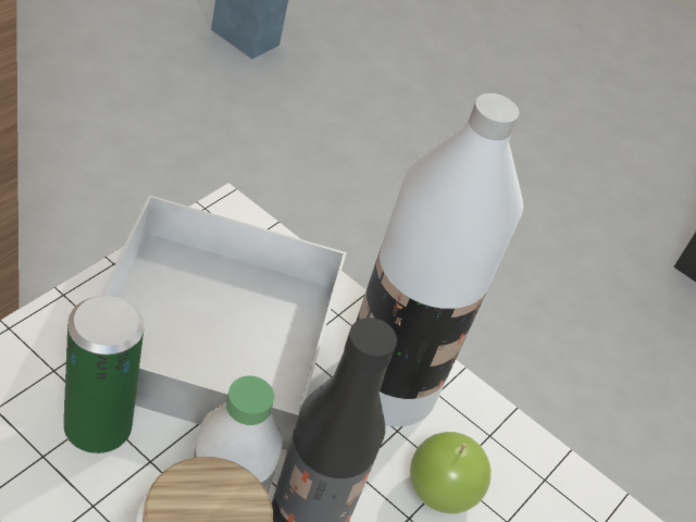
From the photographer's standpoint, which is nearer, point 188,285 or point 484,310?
point 188,285

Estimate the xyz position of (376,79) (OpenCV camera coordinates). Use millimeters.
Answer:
(75, -470, 2821)

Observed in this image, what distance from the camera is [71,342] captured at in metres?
0.755

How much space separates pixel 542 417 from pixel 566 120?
3.248ft

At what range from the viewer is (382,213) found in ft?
8.137

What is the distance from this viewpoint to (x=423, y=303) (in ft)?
2.647

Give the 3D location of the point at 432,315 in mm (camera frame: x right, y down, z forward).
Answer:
(63, 41, 814)

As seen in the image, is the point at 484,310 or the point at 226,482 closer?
the point at 226,482

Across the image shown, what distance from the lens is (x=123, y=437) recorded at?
0.839m

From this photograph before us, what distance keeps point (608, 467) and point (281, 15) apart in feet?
4.491

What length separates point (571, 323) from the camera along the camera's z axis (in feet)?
7.774

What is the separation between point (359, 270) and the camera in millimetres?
2344

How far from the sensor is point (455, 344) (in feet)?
2.800

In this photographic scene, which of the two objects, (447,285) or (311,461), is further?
(447,285)

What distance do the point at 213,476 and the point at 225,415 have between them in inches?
1.72

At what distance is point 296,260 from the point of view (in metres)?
0.991

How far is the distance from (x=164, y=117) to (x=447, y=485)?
1.859m
